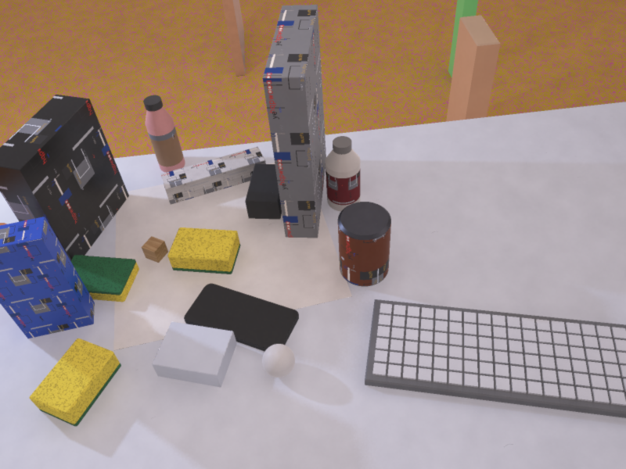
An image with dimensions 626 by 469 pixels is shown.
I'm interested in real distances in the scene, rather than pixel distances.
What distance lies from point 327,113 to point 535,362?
1.68 m

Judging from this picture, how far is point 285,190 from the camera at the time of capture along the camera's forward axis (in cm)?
83.4

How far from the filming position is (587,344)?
0.72 meters

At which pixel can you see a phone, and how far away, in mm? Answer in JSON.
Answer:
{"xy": [242, 316], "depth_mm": 799}

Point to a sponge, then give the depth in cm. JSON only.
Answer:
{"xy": [106, 276], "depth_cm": 84.6}

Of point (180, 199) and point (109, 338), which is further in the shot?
point (180, 199)

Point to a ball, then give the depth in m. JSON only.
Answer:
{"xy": [278, 360], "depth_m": 0.711}

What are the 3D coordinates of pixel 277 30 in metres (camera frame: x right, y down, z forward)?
(-0.049, -0.282, 0.779)

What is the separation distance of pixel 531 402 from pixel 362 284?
27.3cm

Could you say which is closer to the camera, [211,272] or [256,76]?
[211,272]

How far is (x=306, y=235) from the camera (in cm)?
90.3

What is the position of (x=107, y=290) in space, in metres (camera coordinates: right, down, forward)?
(-0.302, 0.082, 0.827)

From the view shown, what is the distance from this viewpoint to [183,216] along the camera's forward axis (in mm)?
960

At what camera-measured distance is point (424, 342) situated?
74.5cm

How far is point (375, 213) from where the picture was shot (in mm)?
780

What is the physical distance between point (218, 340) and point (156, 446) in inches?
5.85

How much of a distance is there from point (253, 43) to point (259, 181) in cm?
192.6

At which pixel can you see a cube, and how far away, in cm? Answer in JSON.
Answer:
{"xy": [155, 249], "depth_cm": 87.5}

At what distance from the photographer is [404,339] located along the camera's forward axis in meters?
0.75

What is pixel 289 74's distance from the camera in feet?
2.29

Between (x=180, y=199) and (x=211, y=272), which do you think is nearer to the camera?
(x=211, y=272)
